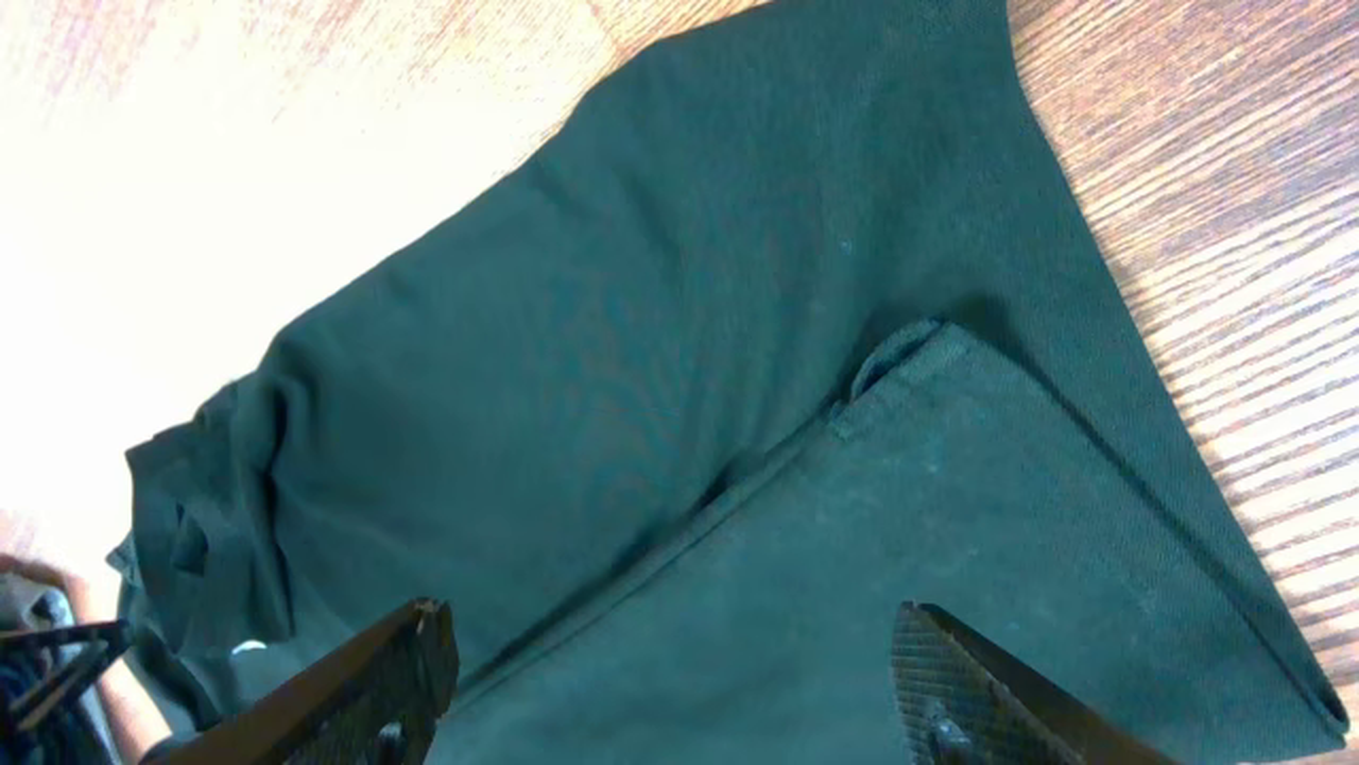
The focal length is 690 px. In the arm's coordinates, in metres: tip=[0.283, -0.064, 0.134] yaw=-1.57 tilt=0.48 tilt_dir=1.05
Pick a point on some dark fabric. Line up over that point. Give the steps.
Dark fabric: pixel (587, 434)
Spot straight below the gripper: (851, 419)
Error right in the image ≈ -0.106 m
Error up in the image ≈ -0.022 m
Image right, in the arm's axes = (cos(yaw), sin(yaw)) = (cos(-1.57), sin(-1.57)) = (0.001, -1.000)
Image up, in the arm's axes = (-sin(yaw), cos(yaw)) = (1.000, 0.001)
Move = error right × image right + error up × image up = -0.106 × (0.001, -1.000) + (-0.022) × (1.000, 0.001) = (-0.022, 0.106) m
Target = tip + move = (0.283, -0.064) + (-0.022, 0.106) = (0.261, 0.042) m
Length of the move = √((-0.022)² + 0.106²) = 0.108 m
Lined up to begin with (within 0.02 m)? 0.108 ≥ 0.02, so no
